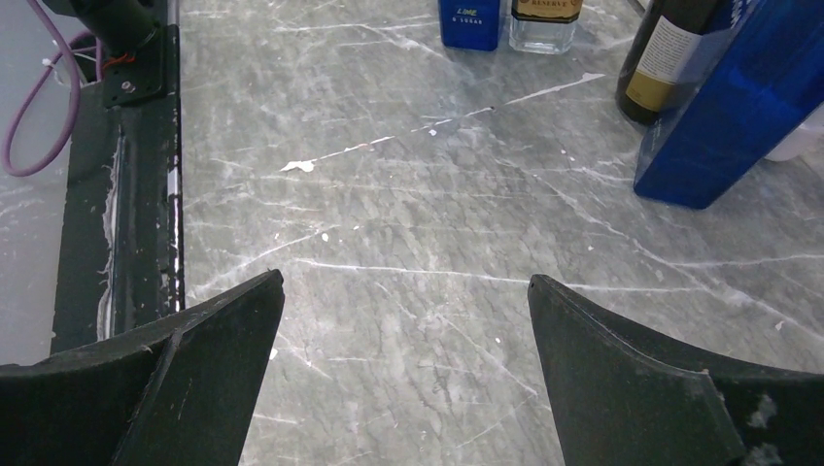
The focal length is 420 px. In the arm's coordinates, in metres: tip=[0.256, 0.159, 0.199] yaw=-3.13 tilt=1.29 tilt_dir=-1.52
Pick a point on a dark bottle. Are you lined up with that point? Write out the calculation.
Dark bottle: at (676, 23)
Going straight down, the gripper lands at: (442, 356)
Offset right in the picture ≈ 0.174 m
Offset up in the picture ≈ 0.208 m
Picture right, in the arm's axes = (cos(yaw), sin(yaw)) = (cos(-3.13), sin(-3.13)) = (-1.000, -0.012)
Picture up, in the arm's axes = (-sin(yaw), cos(yaw)) = (0.012, -1.000)
Move = offset right × picture right + offset up × picture up = 0.174 × (-1.000, -0.012) + 0.208 × (0.012, -1.000) = (-0.172, -0.210) m
Goal = tip + move = (0.256, 0.159) + (-0.172, -0.210) = (0.084, -0.051) m
Length of the move = √((-0.172)² + (-0.210)²) = 0.271 m
Lined up (within 0.02 m)? 0.271 ≥ 0.02, so no
